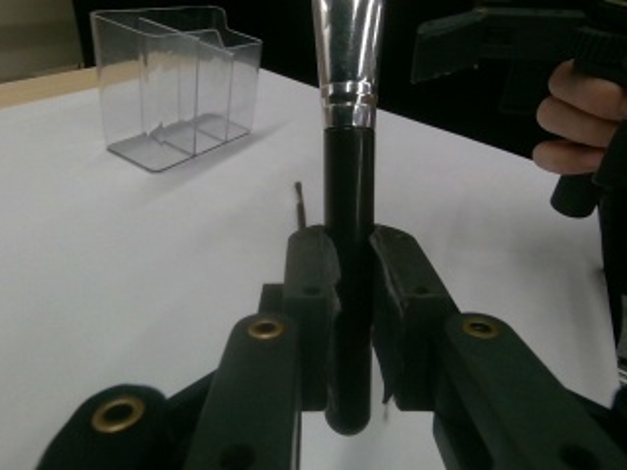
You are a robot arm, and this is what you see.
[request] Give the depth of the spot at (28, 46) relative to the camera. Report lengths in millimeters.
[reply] Roughly 1424 millimeters.
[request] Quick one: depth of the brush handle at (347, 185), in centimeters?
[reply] About 8.8 centimeters.
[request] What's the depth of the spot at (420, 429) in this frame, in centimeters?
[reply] It's roughly 19.4 centimeters from the lens.
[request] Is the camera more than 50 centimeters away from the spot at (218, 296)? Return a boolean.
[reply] False
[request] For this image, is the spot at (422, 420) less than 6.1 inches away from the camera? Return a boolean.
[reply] False
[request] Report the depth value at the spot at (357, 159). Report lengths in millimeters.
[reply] About 87 millimeters.
